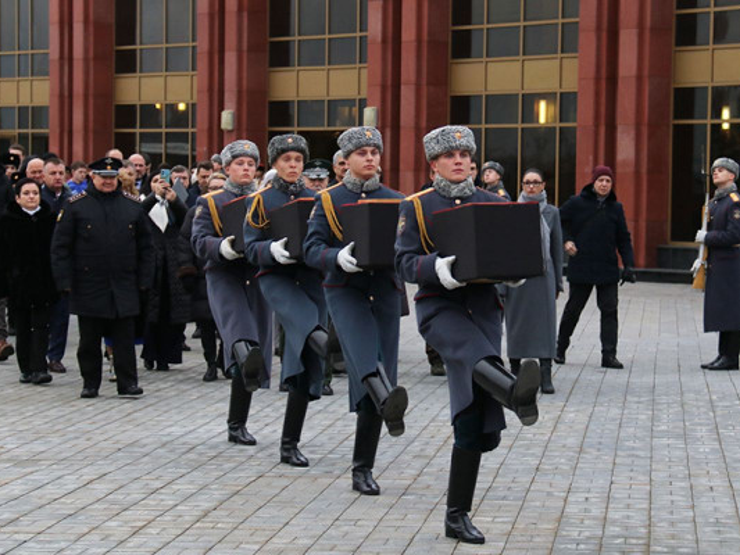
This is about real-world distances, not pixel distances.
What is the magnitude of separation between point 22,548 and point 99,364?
5.55 metres

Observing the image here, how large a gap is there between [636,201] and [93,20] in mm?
16332

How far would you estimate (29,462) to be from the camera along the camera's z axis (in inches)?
360

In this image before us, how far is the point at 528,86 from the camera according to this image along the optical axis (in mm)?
31178

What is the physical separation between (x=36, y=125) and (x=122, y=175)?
89.5 feet

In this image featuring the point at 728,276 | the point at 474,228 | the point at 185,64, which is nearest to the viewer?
the point at 474,228

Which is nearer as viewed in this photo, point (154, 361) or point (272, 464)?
point (272, 464)

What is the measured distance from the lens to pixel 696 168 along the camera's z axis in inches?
1141

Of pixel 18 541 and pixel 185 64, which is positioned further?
pixel 185 64

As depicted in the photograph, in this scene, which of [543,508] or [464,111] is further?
[464,111]

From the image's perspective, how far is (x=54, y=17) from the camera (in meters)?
38.1

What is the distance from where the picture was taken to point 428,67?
31765 mm

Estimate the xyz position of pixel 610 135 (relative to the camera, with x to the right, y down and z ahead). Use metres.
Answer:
(4.99, -2.96, 29.41)

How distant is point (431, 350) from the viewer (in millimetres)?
13960

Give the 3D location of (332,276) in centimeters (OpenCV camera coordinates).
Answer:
(-23, 0, 852)

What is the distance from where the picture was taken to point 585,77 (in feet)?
96.2

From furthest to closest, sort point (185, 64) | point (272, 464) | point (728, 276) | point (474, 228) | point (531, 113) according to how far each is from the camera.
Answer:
point (185, 64), point (531, 113), point (728, 276), point (272, 464), point (474, 228)

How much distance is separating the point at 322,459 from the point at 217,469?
76cm

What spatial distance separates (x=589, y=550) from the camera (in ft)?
22.6

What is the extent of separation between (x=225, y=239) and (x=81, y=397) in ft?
10.1

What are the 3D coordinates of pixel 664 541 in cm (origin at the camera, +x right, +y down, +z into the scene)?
(147, 132, 705)

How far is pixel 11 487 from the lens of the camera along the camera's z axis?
8.34 meters

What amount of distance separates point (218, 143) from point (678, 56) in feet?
40.1
